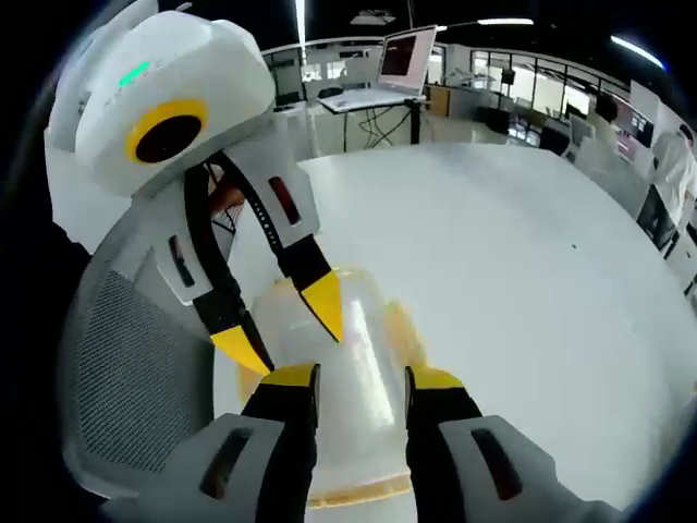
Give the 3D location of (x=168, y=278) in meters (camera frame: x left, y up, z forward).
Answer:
(0.099, -0.007, 0.091)

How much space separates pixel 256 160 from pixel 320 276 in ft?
0.222

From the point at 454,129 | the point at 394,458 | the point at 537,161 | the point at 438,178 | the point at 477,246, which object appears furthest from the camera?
the point at 454,129

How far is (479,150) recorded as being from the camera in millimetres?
604

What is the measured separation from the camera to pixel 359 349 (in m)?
0.226

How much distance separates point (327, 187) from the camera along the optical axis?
0.458m

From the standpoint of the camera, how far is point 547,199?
40.3 cm

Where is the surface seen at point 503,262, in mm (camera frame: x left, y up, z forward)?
(-213, 4, 287)

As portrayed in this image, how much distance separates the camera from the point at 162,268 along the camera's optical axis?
0.088 meters

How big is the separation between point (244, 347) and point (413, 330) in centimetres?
17.5

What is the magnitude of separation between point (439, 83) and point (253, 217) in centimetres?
569.0

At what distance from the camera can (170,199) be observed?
3.19 inches

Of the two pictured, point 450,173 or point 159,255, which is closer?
point 159,255

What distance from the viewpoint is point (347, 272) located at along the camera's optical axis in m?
0.295

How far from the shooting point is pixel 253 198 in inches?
4.14

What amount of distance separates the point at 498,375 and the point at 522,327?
0.071 m

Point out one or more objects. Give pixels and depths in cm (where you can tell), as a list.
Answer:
- latch (405, 323)
- container (353, 328): 24.3 cm
- laptop (396, 60)

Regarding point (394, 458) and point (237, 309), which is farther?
point (394, 458)
